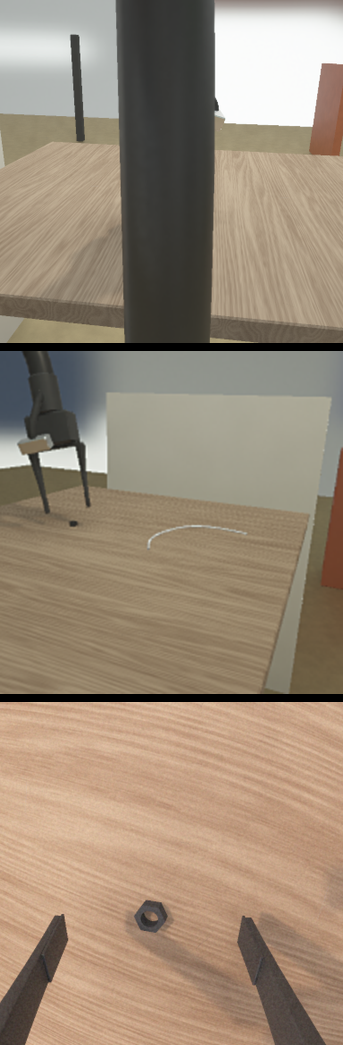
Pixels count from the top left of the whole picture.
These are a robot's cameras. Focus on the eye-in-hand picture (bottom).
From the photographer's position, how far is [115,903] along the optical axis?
0.177 metres

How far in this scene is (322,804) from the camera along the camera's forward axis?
0.142m

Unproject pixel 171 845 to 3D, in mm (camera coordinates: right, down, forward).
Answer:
(0, -15, 162)

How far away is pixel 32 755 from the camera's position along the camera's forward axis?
6.21 inches

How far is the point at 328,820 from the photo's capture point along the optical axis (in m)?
0.144

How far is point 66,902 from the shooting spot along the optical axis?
0.183 meters

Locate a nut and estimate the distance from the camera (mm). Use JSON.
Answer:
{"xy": [148, 923], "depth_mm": 173}

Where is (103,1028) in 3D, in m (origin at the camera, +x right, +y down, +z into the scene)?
(-0.052, 0.126, 0.213)

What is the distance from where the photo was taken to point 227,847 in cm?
15.7

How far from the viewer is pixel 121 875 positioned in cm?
17.1

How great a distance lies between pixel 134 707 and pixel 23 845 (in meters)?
0.110

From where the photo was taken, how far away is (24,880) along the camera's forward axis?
18.4 centimetres
